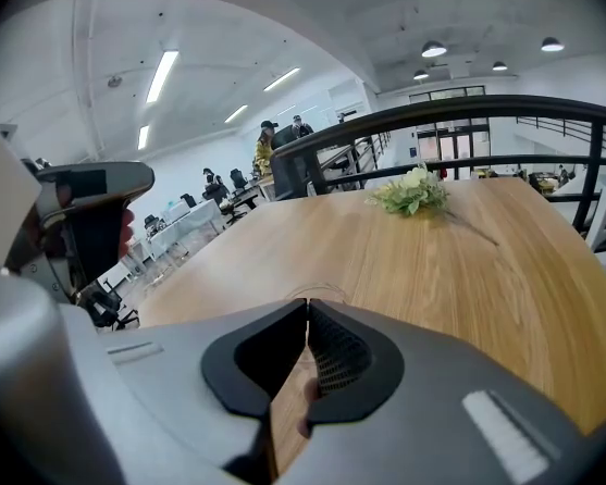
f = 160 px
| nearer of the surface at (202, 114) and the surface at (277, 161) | the surface at (277, 161) |
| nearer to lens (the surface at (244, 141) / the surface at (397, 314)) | the surface at (397, 314) |
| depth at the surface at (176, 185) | 4.8 m |
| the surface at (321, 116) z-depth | 4.3 m |
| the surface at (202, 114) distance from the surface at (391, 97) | 7.2 m |
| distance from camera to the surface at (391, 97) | 4.4 m |
